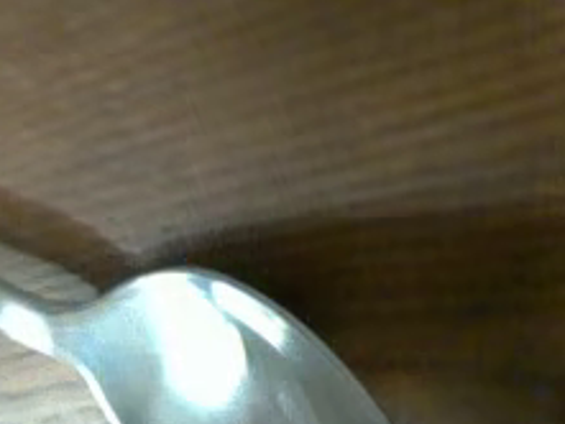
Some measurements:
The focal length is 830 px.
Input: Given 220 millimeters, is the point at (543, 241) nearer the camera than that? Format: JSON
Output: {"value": true}
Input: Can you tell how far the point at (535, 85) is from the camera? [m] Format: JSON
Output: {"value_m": 0.091}
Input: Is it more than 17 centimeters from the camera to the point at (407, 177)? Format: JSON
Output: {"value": false}
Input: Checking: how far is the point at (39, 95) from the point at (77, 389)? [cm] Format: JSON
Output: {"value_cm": 4.8}
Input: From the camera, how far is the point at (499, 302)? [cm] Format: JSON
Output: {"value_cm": 10.0}
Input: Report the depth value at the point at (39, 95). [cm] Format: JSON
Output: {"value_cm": 11.7}
